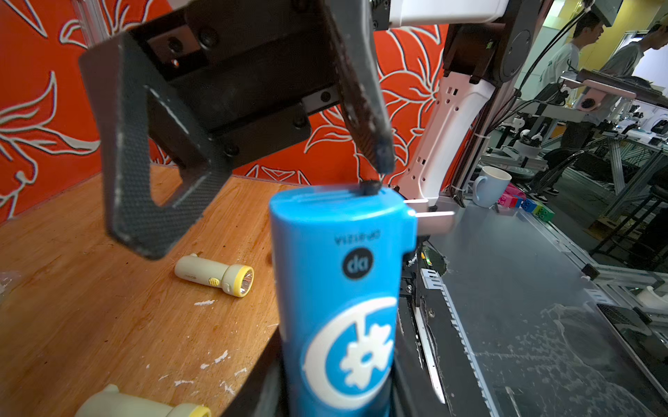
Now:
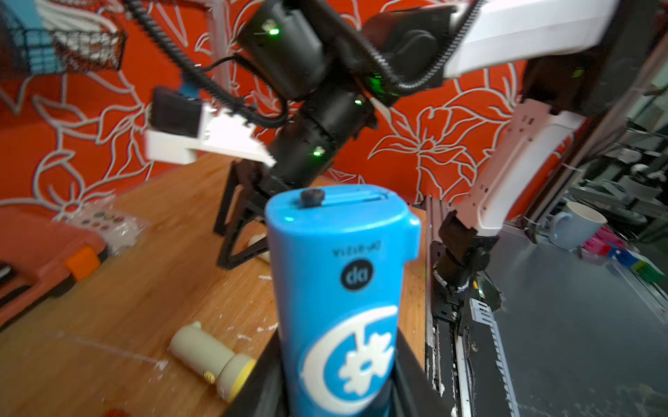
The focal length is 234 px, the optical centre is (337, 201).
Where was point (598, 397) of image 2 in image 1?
[530, 325]
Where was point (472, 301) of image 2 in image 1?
[422, 271]
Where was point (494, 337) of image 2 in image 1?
[446, 298]
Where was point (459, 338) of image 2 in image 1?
[417, 309]
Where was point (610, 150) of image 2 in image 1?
[506, 118]
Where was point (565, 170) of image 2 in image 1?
[477, 139]
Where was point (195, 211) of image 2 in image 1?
[95, 244]
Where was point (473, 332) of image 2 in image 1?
[428, 299]
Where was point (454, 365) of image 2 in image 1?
[417, 336]
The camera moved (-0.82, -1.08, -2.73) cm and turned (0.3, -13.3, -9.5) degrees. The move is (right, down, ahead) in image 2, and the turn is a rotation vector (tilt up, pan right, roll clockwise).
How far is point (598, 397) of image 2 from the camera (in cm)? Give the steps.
Same point in image 1: (530, 325)
Lens distortion: small, but non-square pixels can throw off triangulation
Depth ≈ 35.5 cm
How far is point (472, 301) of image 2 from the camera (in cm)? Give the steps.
Same point in image 1: (422, 271)
Lens distortion: small
With the camera's turn undone = (422, 271) rotated by (-0.3, 13.3, 9.5) degrees = (475, 300)
Parallax in x = 475 - 472 = 3 px, too small to triangulate
Depth ≈ 46.1 cm
